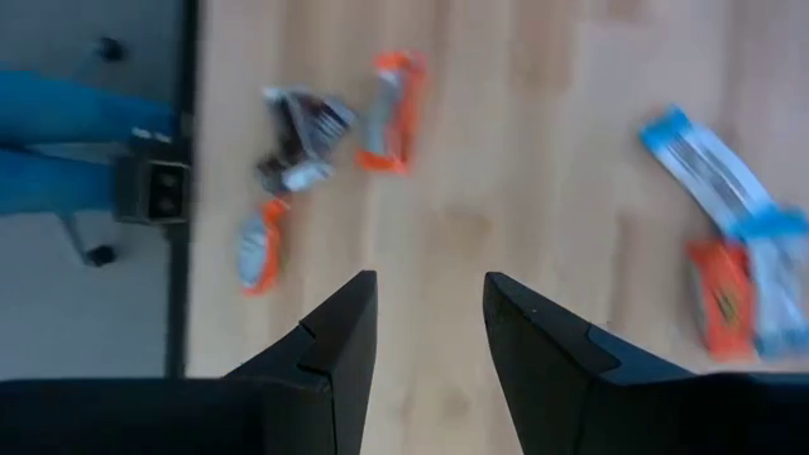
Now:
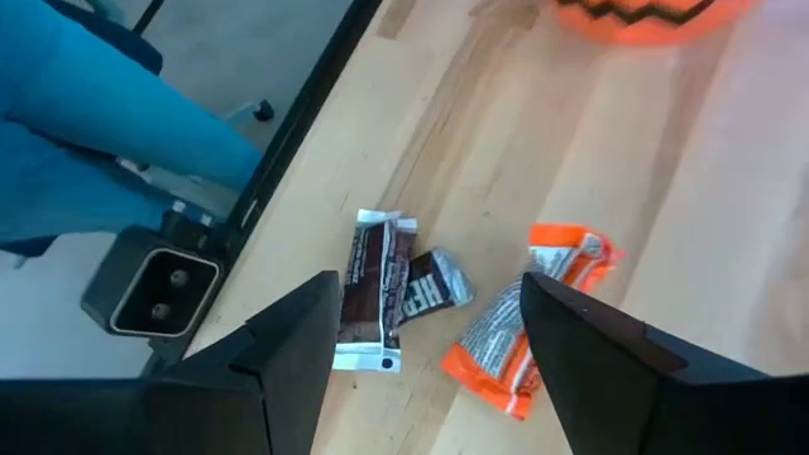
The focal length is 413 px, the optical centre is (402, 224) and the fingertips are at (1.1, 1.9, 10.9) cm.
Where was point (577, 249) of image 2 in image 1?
[405, 67]
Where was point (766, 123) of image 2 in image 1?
out of view
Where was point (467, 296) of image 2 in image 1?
[354, 118]
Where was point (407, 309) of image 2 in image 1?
[325, 141]
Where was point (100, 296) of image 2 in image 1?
[126, 199]
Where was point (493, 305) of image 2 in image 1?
[369, 117]
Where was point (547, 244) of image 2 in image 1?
[387, 69]
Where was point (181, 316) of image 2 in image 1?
[177, 206]
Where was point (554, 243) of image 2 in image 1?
[391, 67]
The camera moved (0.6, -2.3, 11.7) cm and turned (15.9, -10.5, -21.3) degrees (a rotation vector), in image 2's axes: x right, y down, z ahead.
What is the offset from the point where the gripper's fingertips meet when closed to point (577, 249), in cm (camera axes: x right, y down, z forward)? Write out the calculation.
In image 1: (405, 67)
Lens distortion: small
With the camera's turn undone = (405, 67) rotated by (-15.9, 10.5, 21.3) degrees = (513, 209)
Parallax in x = 513 − 577 = -64 px
Pixels from centre = 513 − 402 = 111 px
Depth = (focal length × move right − pixels from centre × move ahead) / parallax = (413 × 0.6 − 111 × 11.7) / (-64) = (247.8 − 1298.7) / (-64) = -1050.9 / (-64) = 16.4 cm
Right of the camera = (x − centre x) × depth / focal length = (577 − 402) × 16.4 / 413 = 6.9 cm
Down from the camera = (y − centre y) × depth / focal length = (249 − 224) × 16.4 / 413 = 1.0 cm
Offset = (right, down, depth) − fingertips = (6.9, 1.0, 16.4) − (1.1, 1.9, 10.9) = (5.8, -0.9, 5.5) cm
If I closed now, would that point be between the fingertips? no
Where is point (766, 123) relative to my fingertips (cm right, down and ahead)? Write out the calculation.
In image 1: out of view, so can't triangulate
Estimated depth ≈ 17.7 cm
Right of the camera ≈ 15.9 cm
Down from the camera ≈ -4.4 cm
Offset = (right, down, depth) − fingertips = (15.9, -4.4, 17.7) − (1.1, 1.9, 10.9) = (14.8, -6.3, 6.8) cm
If I closed now, would that point be between the fingertips? no
